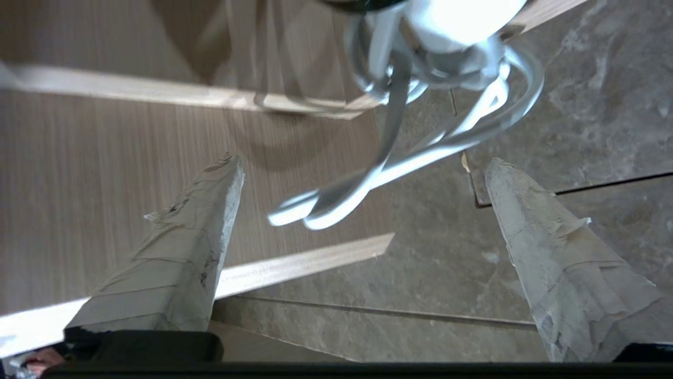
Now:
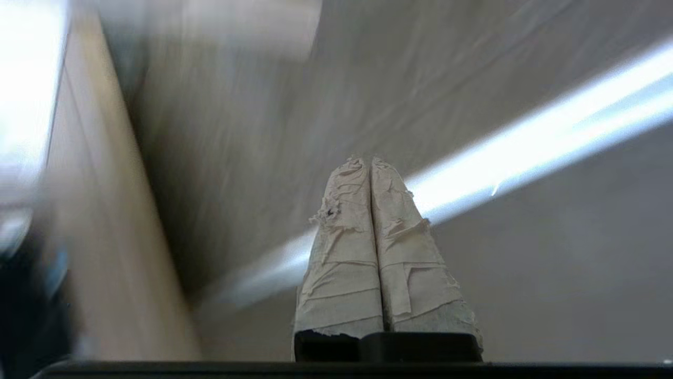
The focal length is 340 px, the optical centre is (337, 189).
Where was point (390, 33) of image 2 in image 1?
[471, 250]
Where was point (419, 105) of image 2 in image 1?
[483, 337]
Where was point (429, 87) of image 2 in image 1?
[499, 330]
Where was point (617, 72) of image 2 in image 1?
out of view
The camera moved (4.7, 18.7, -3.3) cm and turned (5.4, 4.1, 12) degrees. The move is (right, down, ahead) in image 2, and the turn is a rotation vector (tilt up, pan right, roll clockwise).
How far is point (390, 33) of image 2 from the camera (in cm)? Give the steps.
In image 1: (471, 250)
Lens distortion: small
With the camera's turn undone = (471, 250) rotated by (-5.4, -4.1, -12) degrees = (459, 255)
Shift in y = 255 − 33 = 222 px
Pixels from centre = 255 − 189 = 66 px
Depth = (focal length × move down − pixels from centre × move ahead) ÷ shift = (340 × 18.7 − 66 × (-3.3)) ÷ 222 = (6358 − (-217.8)) ÷ 222 = 6575.8 ÷ 222 = 29.6 cm
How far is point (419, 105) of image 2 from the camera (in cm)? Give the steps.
In image 1: (483, 337)
Lens distortion: small
With the camera's turn undone = (483, 337) rotated by (-5.4, -4.1, -12) degrees = (491, 339)
Shift in y = 339 − 105 = 234 px
Pixels from centre = 339 − 189 = 150 px
Depth = (focal length × move down − pixels from centre × move ahead) ÷ shift = (340 × 18.7 − 150 × (-3.3)) ÷ 234 = (6358 − (-495)) ÷ 234 = 6853 ÷ 234 = 29.3 cm
